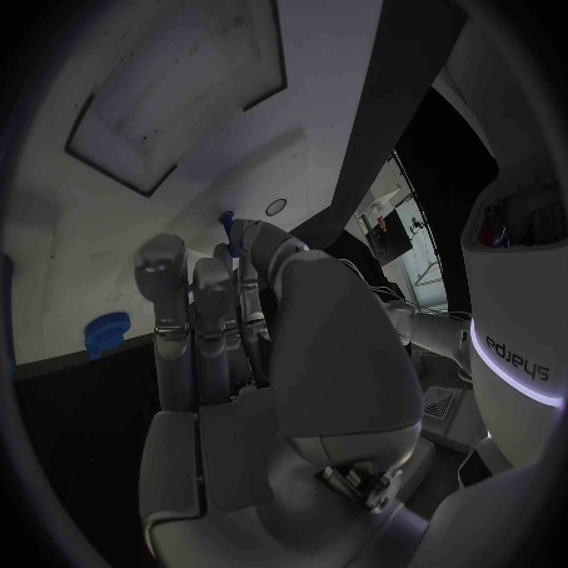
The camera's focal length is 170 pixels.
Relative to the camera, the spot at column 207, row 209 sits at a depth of 10 cm.
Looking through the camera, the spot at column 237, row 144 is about 7 cm away.
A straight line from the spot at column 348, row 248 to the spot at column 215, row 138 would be 140 cm long.
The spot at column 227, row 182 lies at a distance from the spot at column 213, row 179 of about 1 cm.
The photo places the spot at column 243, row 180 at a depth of 10 cm.
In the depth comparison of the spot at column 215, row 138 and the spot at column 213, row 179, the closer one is the spot at column 215, row 138.
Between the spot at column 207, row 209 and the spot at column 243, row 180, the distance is 3 cm.
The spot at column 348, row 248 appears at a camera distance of 133 cm.
